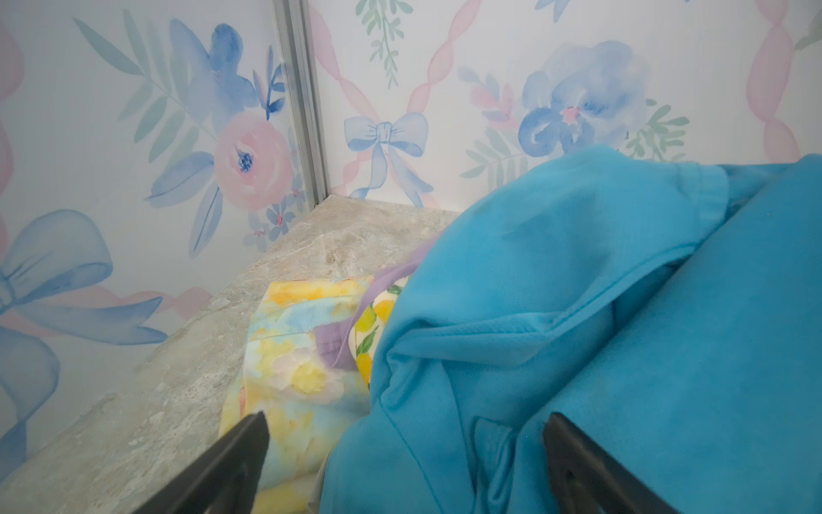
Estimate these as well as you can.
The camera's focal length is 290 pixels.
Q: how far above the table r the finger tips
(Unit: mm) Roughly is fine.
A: The tips are 101 millimeters up.
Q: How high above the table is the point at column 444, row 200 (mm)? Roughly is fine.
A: Its height is 0 millimeters.
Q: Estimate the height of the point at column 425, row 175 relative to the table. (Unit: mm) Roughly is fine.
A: Its height is 37 millimeters.
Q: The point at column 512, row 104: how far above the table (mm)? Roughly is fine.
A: Its height is 142 millimeters.
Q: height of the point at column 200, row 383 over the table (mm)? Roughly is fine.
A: It's 0 millimeters up.
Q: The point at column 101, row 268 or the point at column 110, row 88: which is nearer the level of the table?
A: The point at column 101, row 268 is lower.
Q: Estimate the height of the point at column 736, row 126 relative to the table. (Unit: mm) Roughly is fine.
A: It's 130 millimeters up.
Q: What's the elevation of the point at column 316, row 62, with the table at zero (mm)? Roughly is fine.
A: Its height is 183 millimeters.
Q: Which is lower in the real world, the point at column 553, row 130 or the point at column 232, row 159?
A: It's the point at column 232, row 159.
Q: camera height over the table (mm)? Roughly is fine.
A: It's 196 millimeters up.
